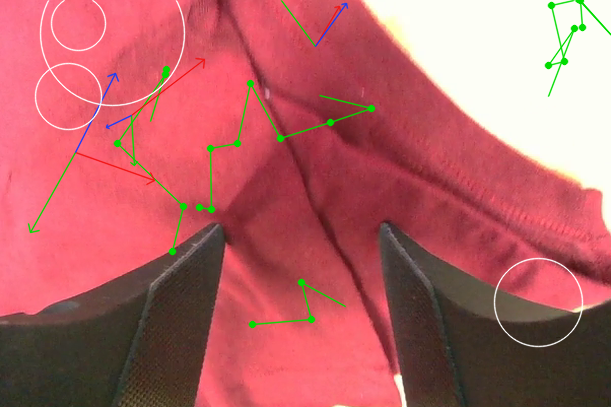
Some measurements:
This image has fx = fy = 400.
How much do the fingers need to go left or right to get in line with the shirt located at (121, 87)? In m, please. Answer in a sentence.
The horizontal offset in the image from the tool tip to the shirt located at (121, 87) is 0.061 m left.
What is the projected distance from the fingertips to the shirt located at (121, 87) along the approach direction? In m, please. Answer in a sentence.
In the pointing direction, the distance still to close between the jaws and the shirt located at (121, 87) is 0.032 m.
